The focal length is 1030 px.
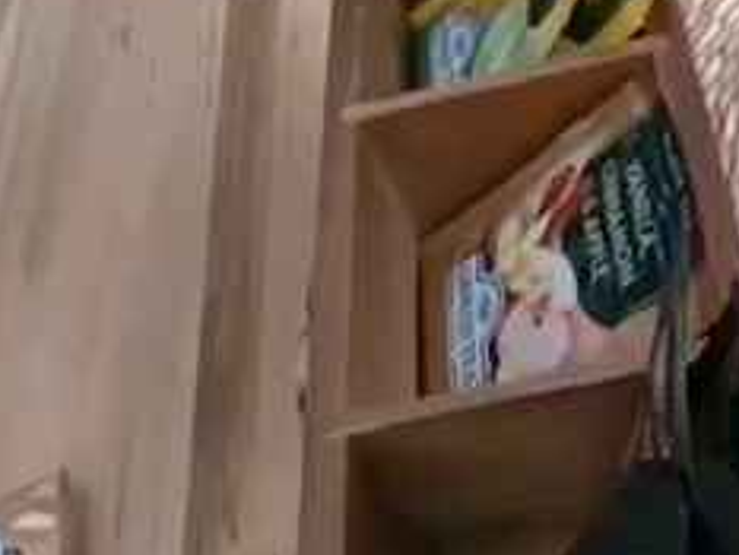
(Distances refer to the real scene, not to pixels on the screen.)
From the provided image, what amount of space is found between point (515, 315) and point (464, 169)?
0.142ft

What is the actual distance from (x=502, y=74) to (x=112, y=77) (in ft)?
0.610

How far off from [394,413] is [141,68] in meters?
0.226

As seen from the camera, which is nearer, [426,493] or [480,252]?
[426,493]

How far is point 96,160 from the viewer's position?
13.48 inches

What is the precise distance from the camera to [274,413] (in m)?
0.254

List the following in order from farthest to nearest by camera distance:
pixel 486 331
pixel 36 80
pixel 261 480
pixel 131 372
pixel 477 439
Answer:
1. pixel 36 80
2. pixel 131 372
3. pixel 261 480
4. pixel 486 331
5. pixel 477 439

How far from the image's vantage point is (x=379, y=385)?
18.5cm

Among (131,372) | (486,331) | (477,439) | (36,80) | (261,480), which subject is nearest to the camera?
(477,439)

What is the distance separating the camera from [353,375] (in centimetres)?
18.2

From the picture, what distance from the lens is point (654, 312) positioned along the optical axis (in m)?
0.169

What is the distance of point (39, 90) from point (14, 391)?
0.128 meters

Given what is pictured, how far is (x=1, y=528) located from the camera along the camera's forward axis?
257mm

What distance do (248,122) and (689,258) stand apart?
18.8 centimetres

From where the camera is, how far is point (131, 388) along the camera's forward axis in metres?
0.276

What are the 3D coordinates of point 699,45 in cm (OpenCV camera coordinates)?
(9.0, -6.4, 27.4)

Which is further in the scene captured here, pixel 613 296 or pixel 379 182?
pixel 379 182

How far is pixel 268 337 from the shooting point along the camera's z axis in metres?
0.269

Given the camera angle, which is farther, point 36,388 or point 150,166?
point 150,166

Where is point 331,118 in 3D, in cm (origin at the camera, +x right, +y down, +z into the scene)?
(-0.7, -3.3, 22.5)

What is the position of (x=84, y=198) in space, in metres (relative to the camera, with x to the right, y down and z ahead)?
(-0.081, -0.023, 0.332)

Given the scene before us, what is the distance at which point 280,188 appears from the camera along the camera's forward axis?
0.304 metres

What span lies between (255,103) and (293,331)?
0.094m
